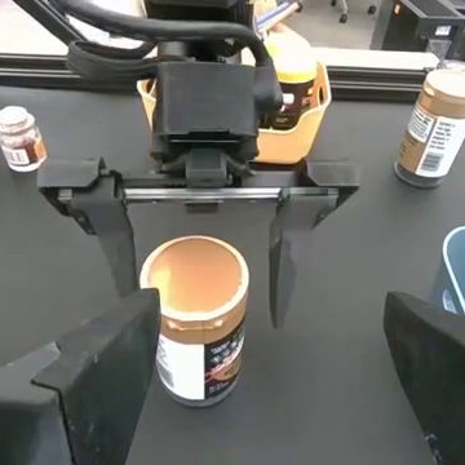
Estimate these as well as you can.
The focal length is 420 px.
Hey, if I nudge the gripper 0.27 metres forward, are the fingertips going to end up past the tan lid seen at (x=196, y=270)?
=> Yep.
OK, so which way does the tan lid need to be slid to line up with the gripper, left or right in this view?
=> right
